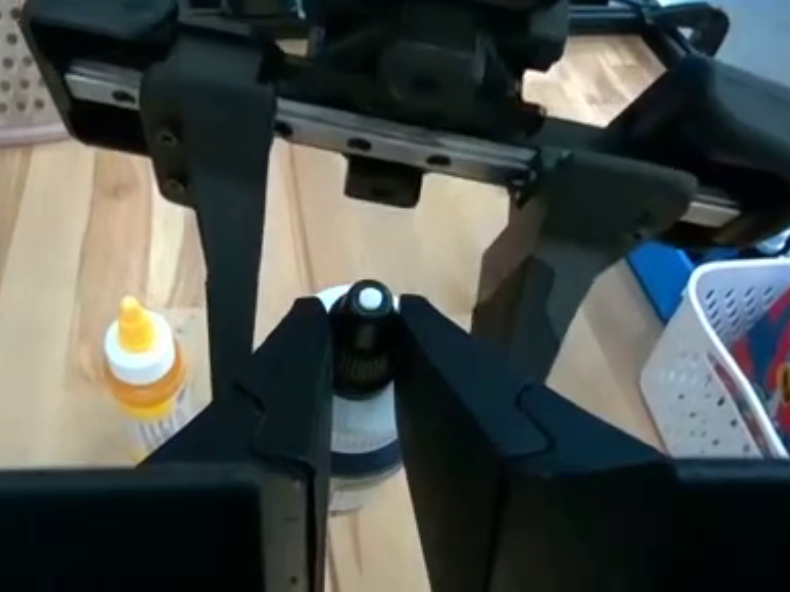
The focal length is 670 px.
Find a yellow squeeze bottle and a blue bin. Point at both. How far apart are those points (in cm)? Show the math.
Yellow squeeze bottle: at (143, 356), depth ≈ 26.5 cm
Blue bin: at (662, 264), depth ≈ 38.8 cm
Gap in the image plane ≈ 27.4 cm
Depth gap = 38.8 - 26.5 = 12.3 cm
Total distance = √(gap in the image plane² + depth gap²) = √(27.4² + 12.3²) = 30.0 cm
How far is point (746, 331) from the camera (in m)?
0.354
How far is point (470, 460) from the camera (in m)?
0.067
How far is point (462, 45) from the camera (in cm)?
14.2
